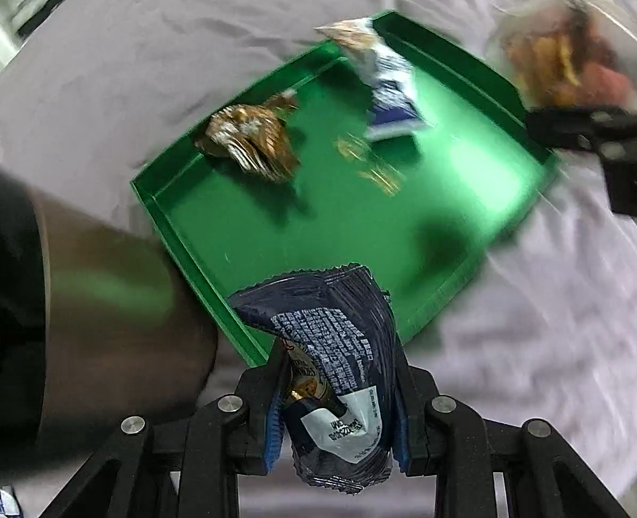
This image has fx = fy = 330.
Measure the straight-line distance from the spot at (106, 302) to the green tray at (247, 224).
Answer: 0.131 meters
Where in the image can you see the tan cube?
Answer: no tan cube in view
What distance separates the spot at (244, 394) from the camera?
Answer: 0.082 meters
Does this frame include the small gold wrapper? Yes or no?
Answer: yes
Is the dark blue snack packet at (333, 362) less than 0.045 meters out from the lens? Yes or no?
Answer: no
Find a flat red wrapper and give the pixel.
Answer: no flat red wrapper in view
Is the golden-brown packet less than 0.1 meters away from where the picture was taken? Yes or no?
Answer: no
Need to know the nearer one: the spot at (370, 294) or the spot at (258, 434).
Answer: the spot at (258, 434)
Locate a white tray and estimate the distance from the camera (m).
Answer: not visible
